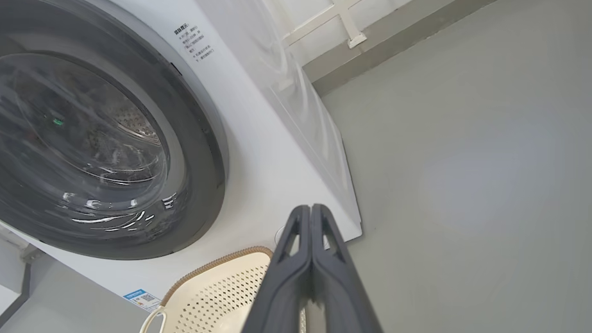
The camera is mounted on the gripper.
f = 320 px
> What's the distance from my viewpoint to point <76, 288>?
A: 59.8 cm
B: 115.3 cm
B
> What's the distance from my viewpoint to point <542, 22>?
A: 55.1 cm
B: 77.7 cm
B
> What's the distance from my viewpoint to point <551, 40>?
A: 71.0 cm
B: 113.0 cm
A
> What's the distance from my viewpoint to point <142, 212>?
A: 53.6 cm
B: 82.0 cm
A
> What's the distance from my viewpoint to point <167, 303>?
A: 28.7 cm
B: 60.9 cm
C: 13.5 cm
B
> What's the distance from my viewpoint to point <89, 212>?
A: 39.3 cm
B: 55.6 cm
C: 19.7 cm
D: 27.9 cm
B
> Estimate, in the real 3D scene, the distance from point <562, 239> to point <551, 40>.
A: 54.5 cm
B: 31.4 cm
A
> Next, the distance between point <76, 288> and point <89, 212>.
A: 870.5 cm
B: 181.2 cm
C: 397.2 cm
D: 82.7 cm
D
